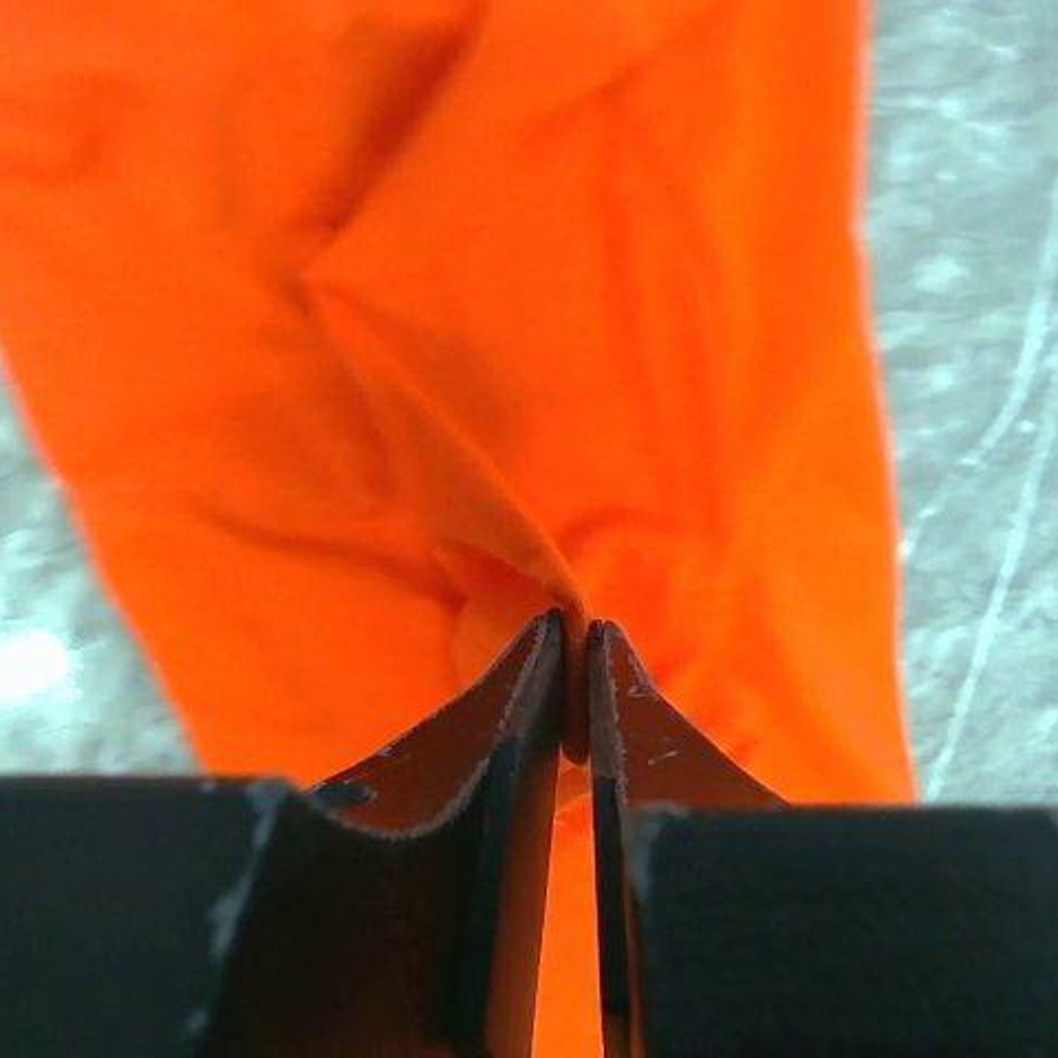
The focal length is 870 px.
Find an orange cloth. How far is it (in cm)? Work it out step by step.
Location: (428, 320)
Edges: (23, 400), (878, 400)
Size in pixels = 878 - 23 = 855 px
True size ≈ 20.3 cm
Distance = focal length × true size / size in pixels = 870 × 20.3 / 855 = 20.7 cm
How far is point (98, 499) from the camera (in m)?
0.179
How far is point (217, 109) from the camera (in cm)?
16.2
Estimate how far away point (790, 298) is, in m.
0.216
